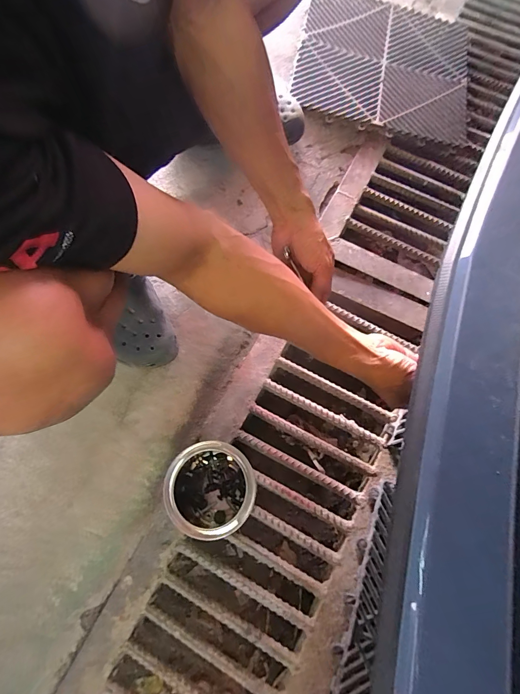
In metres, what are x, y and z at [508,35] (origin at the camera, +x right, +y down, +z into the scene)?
(0.706, -0.885, 1.010)

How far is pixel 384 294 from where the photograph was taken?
2.176ft

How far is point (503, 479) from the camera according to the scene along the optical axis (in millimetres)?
322

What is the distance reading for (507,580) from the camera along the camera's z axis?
294 mm

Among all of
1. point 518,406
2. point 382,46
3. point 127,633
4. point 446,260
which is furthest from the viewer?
point 382,46

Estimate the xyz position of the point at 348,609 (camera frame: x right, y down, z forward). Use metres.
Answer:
(0.122, 0.363, 0.492)

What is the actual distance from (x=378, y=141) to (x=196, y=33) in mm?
568

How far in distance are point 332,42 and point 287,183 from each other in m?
0.669

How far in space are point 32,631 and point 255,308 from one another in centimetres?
53.3

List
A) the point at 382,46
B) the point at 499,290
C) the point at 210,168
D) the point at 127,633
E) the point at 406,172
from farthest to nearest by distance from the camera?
the point at 382,46 → the point at 406,172 → the point at 210,168 → the point at 127,633 → the point at 499,290

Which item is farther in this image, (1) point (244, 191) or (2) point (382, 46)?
(2) point (382, 46)

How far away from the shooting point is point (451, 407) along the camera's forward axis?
35.0cm

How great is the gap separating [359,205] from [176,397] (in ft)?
1.765

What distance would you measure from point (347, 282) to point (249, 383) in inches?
10.69

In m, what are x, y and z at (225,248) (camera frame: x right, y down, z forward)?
(-0.034, -0.097, 0.348)

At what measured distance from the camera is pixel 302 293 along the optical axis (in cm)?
40.1

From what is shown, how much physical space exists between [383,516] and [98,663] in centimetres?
44.2

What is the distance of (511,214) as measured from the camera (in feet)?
1.349

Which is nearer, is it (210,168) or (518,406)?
(518,406)

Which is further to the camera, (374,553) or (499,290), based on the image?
(374,553)

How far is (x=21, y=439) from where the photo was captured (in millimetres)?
539

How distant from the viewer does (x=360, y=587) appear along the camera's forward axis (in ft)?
1.623

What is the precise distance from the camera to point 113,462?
0.548 metres
